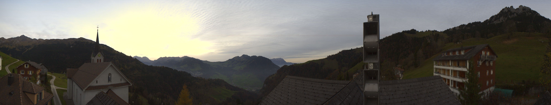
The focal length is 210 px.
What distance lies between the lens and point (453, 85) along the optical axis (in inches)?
1467

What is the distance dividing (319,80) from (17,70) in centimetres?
7744

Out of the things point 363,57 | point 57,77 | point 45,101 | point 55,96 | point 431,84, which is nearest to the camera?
point 363,57

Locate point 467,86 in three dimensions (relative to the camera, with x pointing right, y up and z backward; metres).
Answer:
(11.63, -2.08, -12.51)

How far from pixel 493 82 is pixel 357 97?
48.0m

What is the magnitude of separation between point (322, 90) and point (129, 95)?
73.9m

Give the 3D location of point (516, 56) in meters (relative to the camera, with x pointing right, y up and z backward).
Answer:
(64.72, -1.02, -55.25)

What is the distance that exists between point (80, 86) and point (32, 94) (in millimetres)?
9079

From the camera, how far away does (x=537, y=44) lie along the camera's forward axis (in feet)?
221

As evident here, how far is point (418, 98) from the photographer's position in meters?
7.01

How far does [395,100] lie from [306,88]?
303 centimetres

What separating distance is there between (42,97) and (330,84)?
37.3 metres

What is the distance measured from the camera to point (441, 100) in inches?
292

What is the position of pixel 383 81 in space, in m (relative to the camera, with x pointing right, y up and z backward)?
(3.65, -0.99, -7.01)

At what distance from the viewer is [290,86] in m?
9.06

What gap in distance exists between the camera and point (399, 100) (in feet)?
21.6

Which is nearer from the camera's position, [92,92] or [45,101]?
[45,101]

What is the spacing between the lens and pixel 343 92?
639 cm

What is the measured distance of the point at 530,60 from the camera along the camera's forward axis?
50.1 m

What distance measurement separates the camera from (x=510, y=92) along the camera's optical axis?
34261 mm

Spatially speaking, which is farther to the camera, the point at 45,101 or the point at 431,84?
the point at 45,101

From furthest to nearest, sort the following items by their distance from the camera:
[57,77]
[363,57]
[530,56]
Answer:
[57,77], [530,56], [363,57]

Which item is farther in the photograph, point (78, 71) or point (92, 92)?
point (78, 71)
